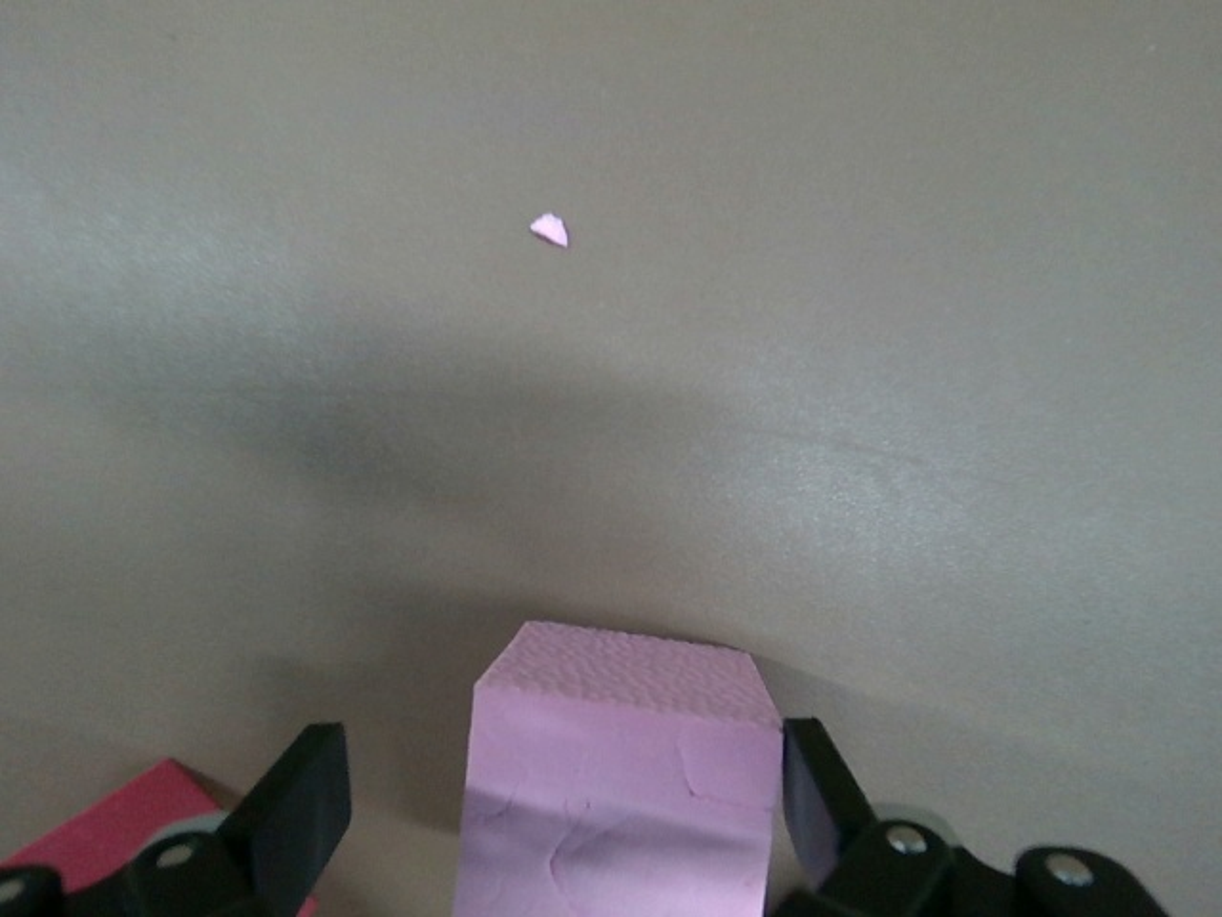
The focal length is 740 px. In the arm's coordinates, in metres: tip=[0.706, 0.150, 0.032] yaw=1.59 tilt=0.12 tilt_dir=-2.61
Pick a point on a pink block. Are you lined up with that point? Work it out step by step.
Pink block: pixel (621, 765)
Spot straight below the gripper: (567, 730)
Offset right in the image ≈ 0.013 m
Offset up in the image ≈ 0.005 m (measured in the arm's xy plane; from this camera angle, the point appears below the landing spot)
Image right, in the arm's axes = (cos(yaw), sin(yaw)) = (cos(1.59), sin(1.59)) = (-0.019, 1.000)
Image up, in the arm's axes = (-sin(yaw), cos(yaw)) = (-1.000, -0.019)
Move = offset right · image right + offset up · image up = 0.013 · (-0.019, 1.000) + 0.005 · (-1.000, -0.019) = (-0.005, 0.013) m
New position = tip + move = (0.706, 0.150) + (-0.005, 0.013) = (0.701, 0.163) m
Distance to move = √((-0.005)² + 0.013²) = 0.014 m
Lined up (within 0.02 m)? 0.014 < 0.02, so yes
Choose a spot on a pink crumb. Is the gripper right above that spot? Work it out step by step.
Pink crumb: pixel (548, 230)
Spot straight below the gripper: (567, 730)
Offset right in the image ≈ -0.008 m
Offset up in the image ≈ 0.122 m
Image right, in the arm's axes = (cos(yaw), sin(yaw)) = (cos(1.59), sin(1.59)) = (-0.019, 1.000)
Image up, in the arm's axes = (-sin(yaw), cos(yaw)) = (-1.000, -0.019)
Move = offset right · image right + offset up · image up = -0.008 · (-0.019, 1.000) + 0.122 · (-1.000, -0.019) = (-0.122, -0.010) m
New position = tip + move = (0.706, 0.150) + (-0.122, -0.010) = (0.584, 0.140) m
Distance to move = √((-0.122)² + (-0.010)²) = 0.122 m
Lined up (within 0.02 m)? 0.122 ≥ 0.02, so no
